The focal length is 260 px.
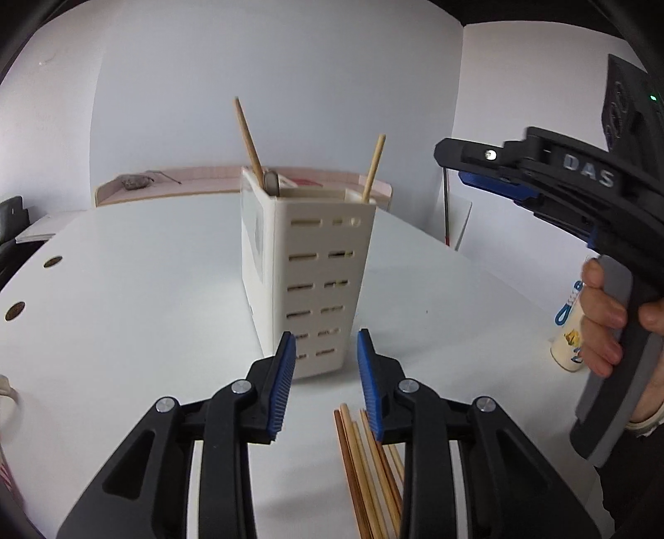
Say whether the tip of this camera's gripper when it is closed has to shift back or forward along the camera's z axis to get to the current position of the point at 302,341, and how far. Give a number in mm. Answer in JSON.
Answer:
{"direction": "forward", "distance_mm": 70}

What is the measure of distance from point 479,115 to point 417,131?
53.7 cm

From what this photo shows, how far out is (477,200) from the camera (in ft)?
5.22

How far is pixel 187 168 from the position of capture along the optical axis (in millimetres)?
1170

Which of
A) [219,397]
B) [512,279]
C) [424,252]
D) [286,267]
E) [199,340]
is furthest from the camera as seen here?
[512,279]

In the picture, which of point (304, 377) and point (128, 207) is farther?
point (128, 207)

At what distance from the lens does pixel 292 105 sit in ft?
4.07

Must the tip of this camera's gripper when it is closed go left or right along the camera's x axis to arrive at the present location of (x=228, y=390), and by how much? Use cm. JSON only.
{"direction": "left", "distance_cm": 3.3}

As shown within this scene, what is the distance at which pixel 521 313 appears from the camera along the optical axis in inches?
17.46

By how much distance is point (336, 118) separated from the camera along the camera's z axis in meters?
1.38

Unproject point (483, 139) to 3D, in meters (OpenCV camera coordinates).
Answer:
(1.123, -1.017, 1.424)

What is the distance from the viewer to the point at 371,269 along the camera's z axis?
0.50m

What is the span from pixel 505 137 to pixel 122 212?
2138mm

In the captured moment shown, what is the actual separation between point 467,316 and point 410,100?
1741 millimetres

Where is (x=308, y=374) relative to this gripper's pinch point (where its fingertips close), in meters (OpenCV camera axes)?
(-0.020, 0.055, 0.098)

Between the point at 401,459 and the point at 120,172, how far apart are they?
1692mm

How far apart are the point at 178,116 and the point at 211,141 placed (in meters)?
0.26

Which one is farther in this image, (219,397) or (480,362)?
(480,362)

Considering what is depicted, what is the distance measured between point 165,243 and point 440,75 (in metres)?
2.15

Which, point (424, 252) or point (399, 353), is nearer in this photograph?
point (399, 353)

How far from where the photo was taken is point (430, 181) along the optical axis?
187.6 cm

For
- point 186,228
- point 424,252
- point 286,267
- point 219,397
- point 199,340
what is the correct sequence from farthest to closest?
1. point 424,252
2. point 186,228
3. point 199,340
4. point 286,267
5. point 219,397

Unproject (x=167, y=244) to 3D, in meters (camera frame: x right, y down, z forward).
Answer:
(-0.344, -0.073, 0.465)

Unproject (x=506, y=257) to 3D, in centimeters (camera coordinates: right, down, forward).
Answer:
(120.6, -14.4, 144.1)

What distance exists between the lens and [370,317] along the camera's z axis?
0.36 metres

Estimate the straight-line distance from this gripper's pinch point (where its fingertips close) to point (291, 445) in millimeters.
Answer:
122

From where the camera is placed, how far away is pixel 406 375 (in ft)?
0.90
